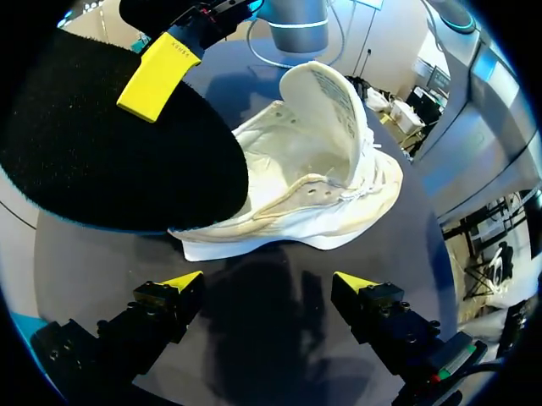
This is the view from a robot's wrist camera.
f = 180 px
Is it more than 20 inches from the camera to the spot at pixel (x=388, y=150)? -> no
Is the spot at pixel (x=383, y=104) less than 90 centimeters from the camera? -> no
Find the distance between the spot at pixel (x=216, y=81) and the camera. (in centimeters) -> 35 centimeters
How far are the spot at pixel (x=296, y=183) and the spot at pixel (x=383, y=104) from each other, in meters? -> 2.33 meters
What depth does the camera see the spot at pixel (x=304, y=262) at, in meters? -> 0.19 meters
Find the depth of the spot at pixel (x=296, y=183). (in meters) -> 0.10 meters
